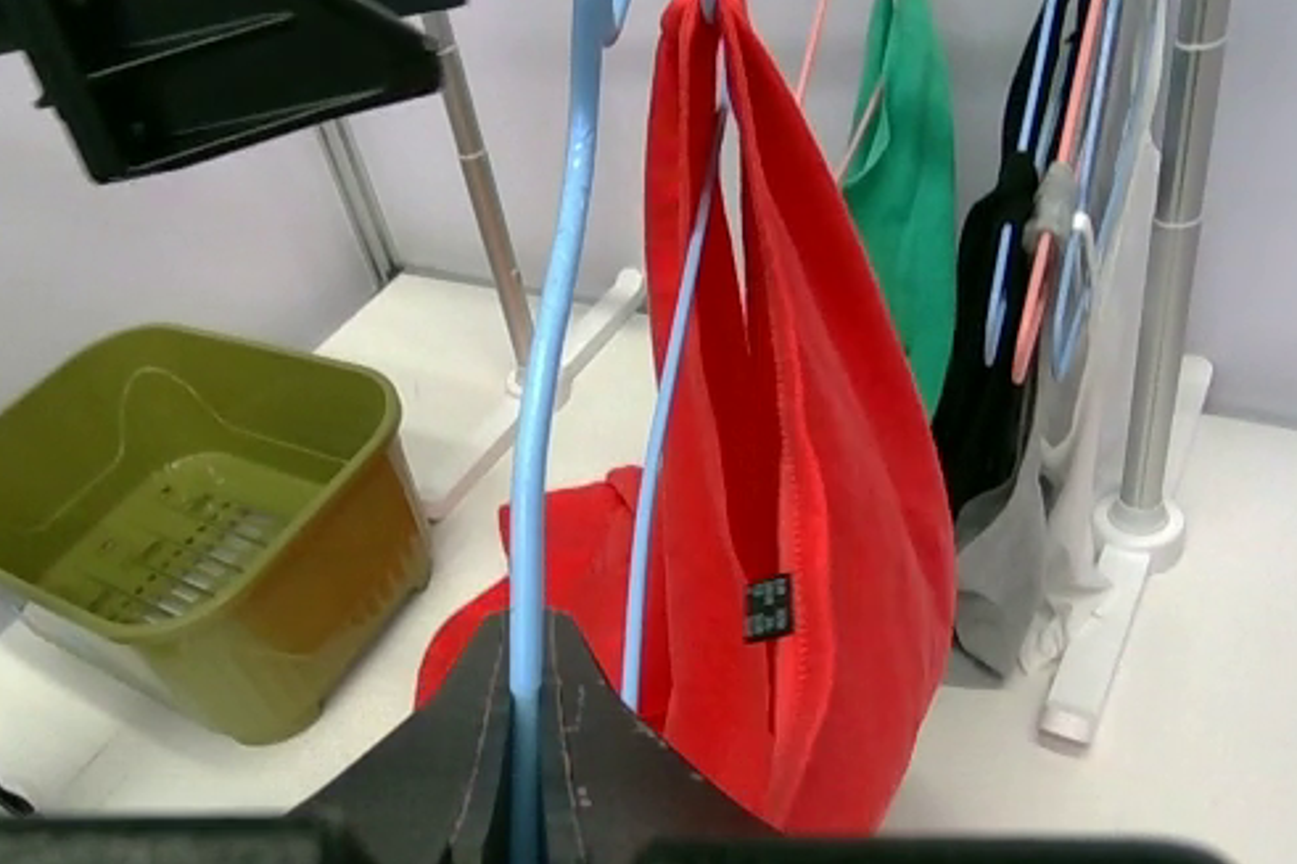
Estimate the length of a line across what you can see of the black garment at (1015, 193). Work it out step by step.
Physical span ≈ 28.5 cm
Edges: (970, 497), (1044, 3)
Span in pixels = √((1044 - 970)² + (497 - 3)²) = 500 px
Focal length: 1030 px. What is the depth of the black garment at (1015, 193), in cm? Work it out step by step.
Depth = focal length · physical span / span in pixels = 1030 · 28.5 / 500 = 58.7 cm
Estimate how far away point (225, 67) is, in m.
0.247
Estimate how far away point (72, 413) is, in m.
0.923
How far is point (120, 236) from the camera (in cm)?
99.6
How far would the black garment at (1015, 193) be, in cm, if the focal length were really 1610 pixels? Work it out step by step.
Depth = focal length · physical span / span in pixels = 1610 · 28.5 / 500 = 91.8 cm
